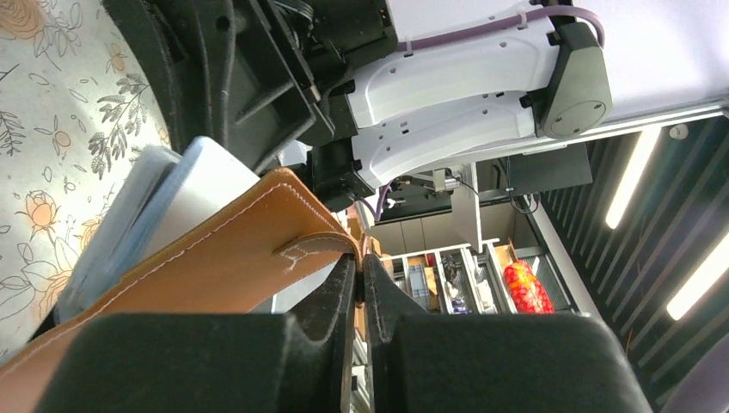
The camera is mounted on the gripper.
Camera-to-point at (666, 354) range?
343.1 centimetres
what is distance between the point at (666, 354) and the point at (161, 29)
460.0 centimetres
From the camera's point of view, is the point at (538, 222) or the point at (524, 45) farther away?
The point at (538, 222)
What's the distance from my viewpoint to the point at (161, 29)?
17.9 centimetres
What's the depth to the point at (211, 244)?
12.0 centimetres
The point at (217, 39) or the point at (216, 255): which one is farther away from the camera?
The point at (217, 39)
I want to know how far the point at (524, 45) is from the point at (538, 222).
506.9 centimetres
